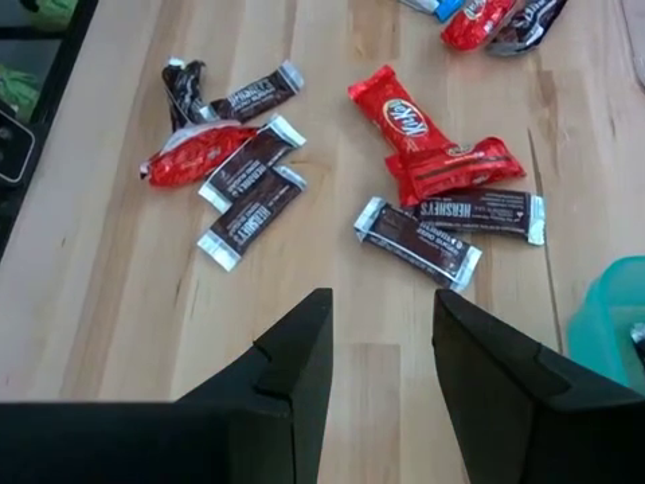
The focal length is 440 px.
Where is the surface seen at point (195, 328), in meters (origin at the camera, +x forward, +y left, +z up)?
(0.271, 0.077, -0.053)

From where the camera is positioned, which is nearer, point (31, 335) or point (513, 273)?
point (513, 273)

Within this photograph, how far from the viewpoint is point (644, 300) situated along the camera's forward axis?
0.224 meters

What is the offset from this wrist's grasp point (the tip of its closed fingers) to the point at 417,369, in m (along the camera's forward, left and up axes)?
(0.133, -0.035, -0.053)

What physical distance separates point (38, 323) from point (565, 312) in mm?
323

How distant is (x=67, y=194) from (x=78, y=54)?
140 mm

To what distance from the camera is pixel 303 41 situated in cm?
35.0

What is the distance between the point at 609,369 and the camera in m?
0.176

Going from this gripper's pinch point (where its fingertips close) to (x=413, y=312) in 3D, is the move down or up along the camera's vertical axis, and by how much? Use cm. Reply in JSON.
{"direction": "down", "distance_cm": 2.3}

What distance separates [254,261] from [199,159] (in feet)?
0.267

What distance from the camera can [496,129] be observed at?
29.1cm

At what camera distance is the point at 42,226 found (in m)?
0.318

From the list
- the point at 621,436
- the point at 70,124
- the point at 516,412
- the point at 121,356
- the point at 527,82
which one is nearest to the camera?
the point at 621,436

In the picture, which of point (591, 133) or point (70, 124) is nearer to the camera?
point (591, 133)

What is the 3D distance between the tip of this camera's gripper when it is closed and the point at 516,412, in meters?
0.046

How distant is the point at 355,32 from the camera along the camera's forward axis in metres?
0.344

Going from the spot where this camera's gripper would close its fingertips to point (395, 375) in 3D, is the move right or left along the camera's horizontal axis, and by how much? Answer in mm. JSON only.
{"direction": "right", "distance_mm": 23}

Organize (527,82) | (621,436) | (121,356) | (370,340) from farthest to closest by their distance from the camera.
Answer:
(527,82), (121,356), (370,340), (621,436)

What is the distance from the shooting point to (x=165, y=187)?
0.314m

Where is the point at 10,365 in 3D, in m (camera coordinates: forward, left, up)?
(0.282, 0.193, -0.076)

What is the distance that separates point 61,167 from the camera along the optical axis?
33.6cm

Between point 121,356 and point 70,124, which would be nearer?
point 121,356

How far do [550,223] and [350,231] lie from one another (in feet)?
0.408

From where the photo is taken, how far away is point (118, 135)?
13.37 inches

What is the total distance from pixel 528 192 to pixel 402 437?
6.57 inches

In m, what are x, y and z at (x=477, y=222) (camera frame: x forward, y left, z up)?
(0.258, -0.094, 0.012)

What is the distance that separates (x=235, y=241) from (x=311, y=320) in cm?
20.5
